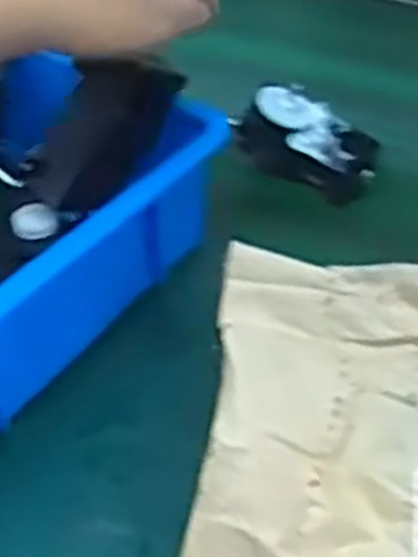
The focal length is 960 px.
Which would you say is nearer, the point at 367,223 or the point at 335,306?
the point at 335,306

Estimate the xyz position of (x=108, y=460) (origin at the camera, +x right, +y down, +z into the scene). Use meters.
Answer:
(-0.052, 0.094, 0.531)

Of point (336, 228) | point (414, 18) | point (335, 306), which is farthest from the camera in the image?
point (414, 18)

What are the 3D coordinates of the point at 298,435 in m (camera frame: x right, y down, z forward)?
(0.041, 0.070, 0.449)

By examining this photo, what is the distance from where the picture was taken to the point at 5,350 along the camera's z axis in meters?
0.540

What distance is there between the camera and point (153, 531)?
501mm

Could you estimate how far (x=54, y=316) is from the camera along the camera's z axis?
56.4 cm

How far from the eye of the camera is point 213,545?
0.428 metres

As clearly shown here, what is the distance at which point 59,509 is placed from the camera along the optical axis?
509mm

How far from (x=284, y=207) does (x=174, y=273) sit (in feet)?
0.382

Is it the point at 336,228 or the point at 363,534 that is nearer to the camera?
the point at 363,534

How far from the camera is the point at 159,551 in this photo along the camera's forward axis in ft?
1.618

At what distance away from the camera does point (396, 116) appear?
31.32 inches

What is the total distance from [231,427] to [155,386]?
13.3 centimetres

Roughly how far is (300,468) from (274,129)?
324 millimetres

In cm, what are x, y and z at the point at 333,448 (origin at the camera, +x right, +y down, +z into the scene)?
(5.8, 7.8, 45.6)

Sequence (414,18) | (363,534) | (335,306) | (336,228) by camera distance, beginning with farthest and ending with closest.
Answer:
(414,18)
(336,228)
(335,306)
(363,534)

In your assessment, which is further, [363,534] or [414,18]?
[414,18]

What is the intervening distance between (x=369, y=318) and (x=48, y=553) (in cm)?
19.3

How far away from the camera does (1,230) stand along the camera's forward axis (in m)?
0.592

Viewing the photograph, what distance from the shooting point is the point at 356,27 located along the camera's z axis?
0.883 meters

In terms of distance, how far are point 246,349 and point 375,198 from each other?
27.5 cm

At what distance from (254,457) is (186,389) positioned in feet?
0.427
